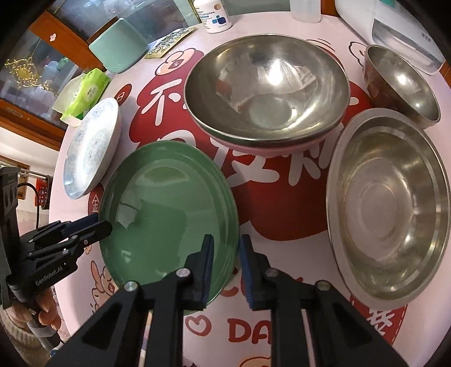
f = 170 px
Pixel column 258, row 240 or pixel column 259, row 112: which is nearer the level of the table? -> pixel column 258, row 240
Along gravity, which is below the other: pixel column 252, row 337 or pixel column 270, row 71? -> pixel column 252, row 337
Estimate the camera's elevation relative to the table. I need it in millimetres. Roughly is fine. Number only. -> 147
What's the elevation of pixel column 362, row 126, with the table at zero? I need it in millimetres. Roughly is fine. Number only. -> 49
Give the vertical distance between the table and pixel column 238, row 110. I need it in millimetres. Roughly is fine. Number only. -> 35
